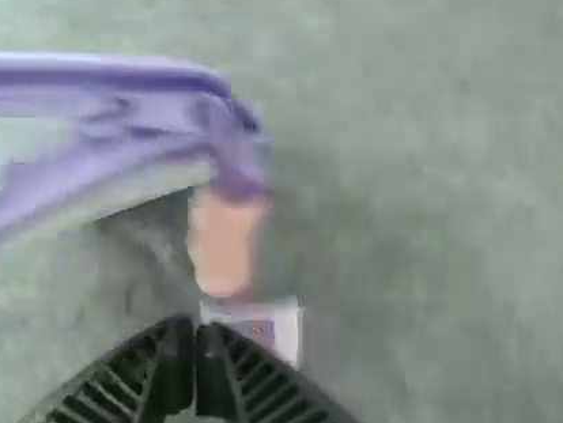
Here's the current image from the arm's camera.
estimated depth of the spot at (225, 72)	35.2cm
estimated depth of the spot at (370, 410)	26.6cm
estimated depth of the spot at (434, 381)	27.2cm
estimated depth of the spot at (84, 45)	36.3cm
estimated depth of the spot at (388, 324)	28.4cm
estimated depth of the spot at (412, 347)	27.9cm
